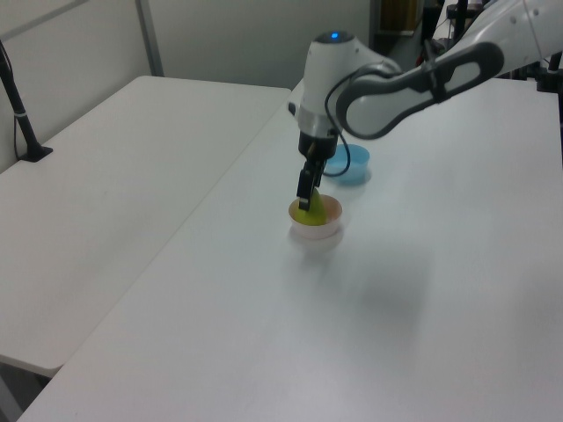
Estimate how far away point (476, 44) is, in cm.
78.1
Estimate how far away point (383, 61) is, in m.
0.915
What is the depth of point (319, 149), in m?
1.006
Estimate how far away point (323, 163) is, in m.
1.073
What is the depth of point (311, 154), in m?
1.015
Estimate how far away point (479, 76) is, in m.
0.793
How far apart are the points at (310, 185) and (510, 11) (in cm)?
43.8
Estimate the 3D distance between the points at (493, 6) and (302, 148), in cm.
40.1
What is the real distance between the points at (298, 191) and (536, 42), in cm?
46.8
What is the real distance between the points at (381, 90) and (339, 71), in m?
0.111
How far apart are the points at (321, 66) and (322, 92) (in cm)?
4.7
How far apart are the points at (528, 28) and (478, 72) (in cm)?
8.9
